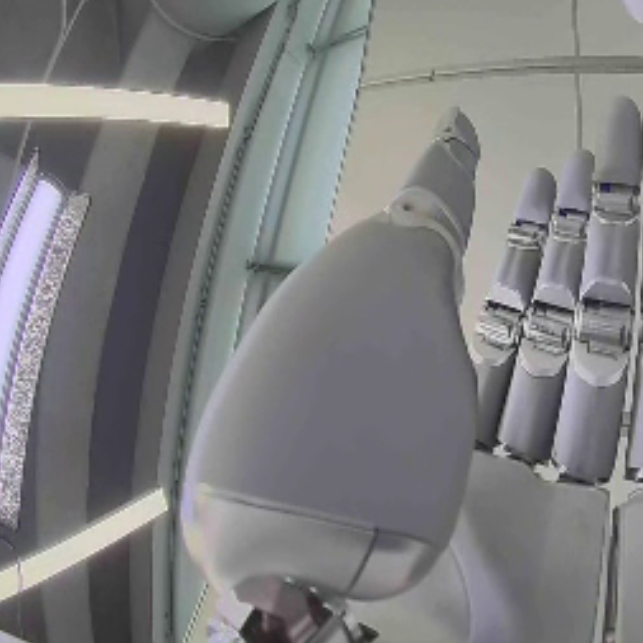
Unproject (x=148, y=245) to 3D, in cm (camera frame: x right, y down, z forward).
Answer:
(-88.7, -27.3, 167.5)

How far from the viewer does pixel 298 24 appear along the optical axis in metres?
1.800

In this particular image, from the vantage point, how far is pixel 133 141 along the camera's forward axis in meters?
1.531

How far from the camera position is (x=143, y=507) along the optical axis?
4.028 feet

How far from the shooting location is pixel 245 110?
165.5 cm

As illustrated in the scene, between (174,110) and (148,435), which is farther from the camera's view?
(148,435)

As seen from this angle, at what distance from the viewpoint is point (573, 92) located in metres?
0.706

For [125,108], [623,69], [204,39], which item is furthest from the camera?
[204,39]

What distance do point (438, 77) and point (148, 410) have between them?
5.801 ft

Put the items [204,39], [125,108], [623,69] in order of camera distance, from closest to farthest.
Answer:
1. [623,69]
2. [125,108]
3. [204,39]

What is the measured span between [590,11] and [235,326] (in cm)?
196.5

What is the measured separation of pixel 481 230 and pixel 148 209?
5.111ft

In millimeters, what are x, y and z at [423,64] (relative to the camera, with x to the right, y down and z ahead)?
(333, -740, 1057)

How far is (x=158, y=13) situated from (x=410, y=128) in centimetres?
142.6

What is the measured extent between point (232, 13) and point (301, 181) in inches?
31.55

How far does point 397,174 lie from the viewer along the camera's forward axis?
3.530ft

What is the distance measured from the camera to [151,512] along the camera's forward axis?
126.3cm

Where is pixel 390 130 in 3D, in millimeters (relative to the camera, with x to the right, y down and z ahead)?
(226, -541, 1129)

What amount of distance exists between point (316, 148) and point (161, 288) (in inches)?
39.54

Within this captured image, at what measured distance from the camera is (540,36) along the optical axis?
770 mm

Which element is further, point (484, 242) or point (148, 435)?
point (148, 435)

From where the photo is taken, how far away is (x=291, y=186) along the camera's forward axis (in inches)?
74.19

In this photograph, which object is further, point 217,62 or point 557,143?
point 217,62
